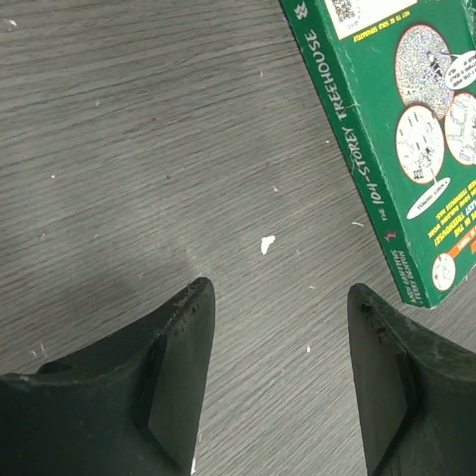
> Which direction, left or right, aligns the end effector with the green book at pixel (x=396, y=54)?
right
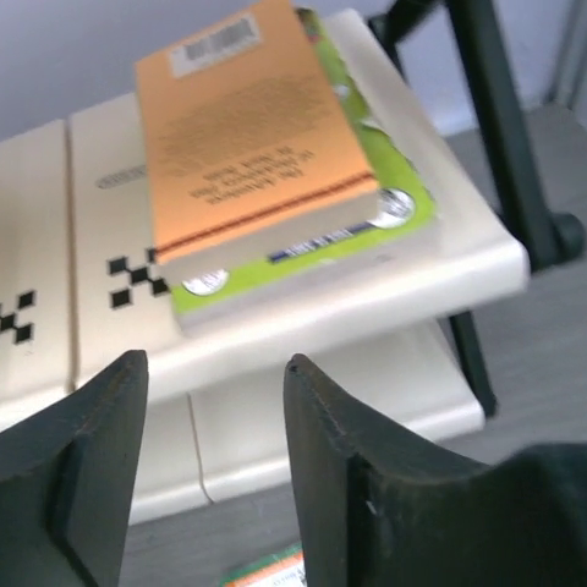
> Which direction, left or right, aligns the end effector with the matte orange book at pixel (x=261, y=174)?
right
